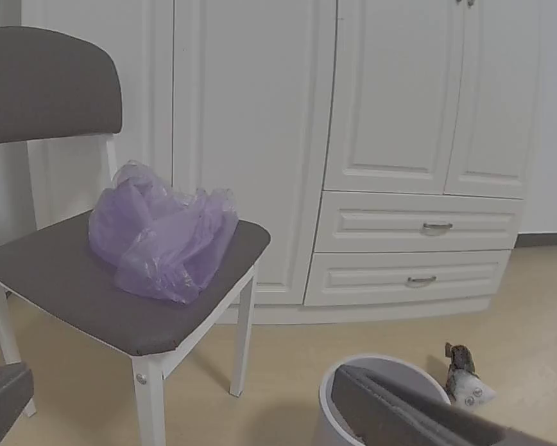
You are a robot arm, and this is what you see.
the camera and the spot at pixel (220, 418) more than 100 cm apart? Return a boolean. false
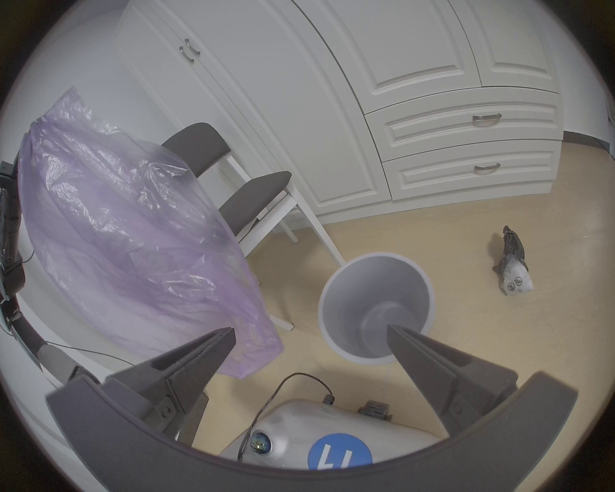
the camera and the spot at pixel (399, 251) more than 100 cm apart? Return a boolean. false
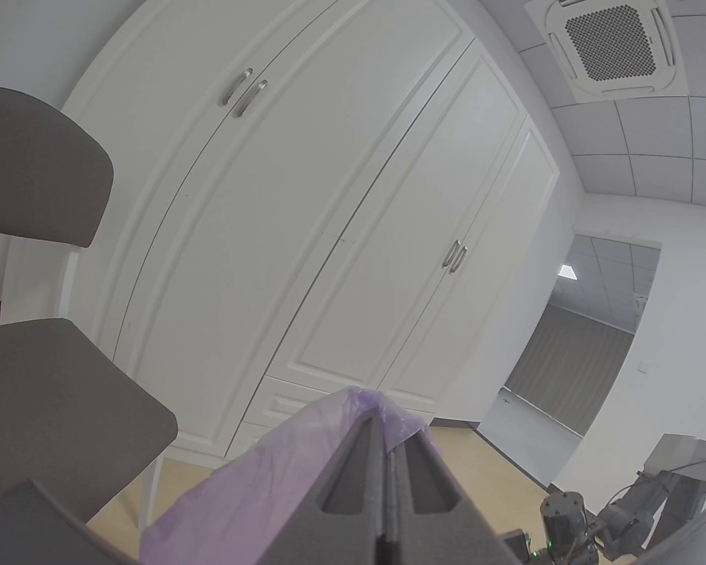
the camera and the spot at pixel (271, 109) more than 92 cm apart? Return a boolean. false
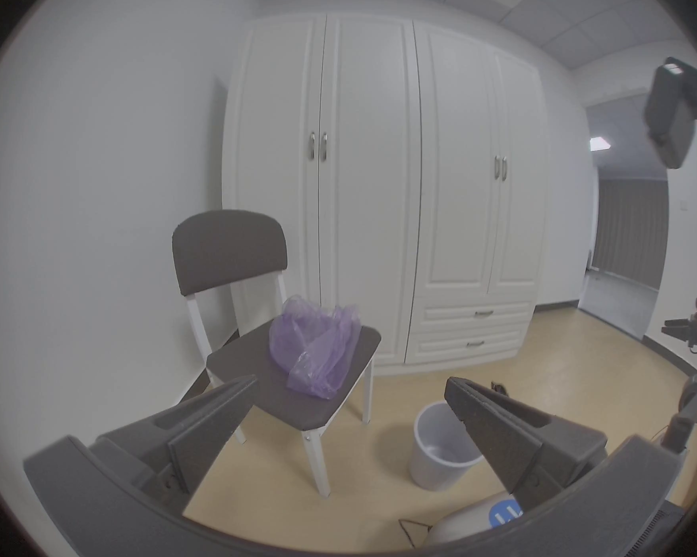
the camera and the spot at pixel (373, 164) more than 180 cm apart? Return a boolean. false
